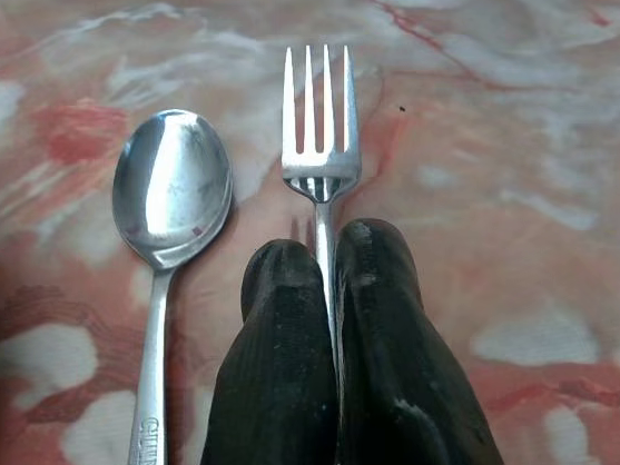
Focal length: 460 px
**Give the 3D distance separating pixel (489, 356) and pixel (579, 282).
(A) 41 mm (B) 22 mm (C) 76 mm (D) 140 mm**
(A) 41 mm

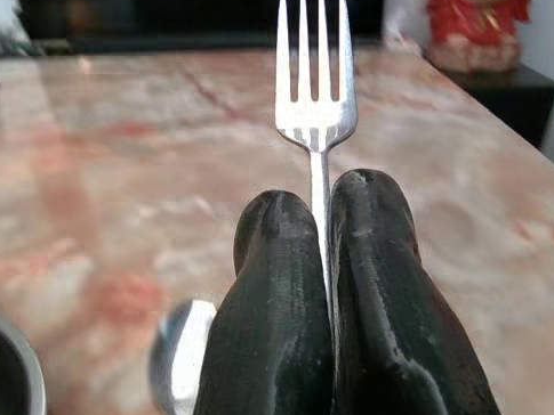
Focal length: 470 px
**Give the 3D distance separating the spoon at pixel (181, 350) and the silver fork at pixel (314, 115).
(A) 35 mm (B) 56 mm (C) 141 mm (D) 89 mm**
(C) 141 mm

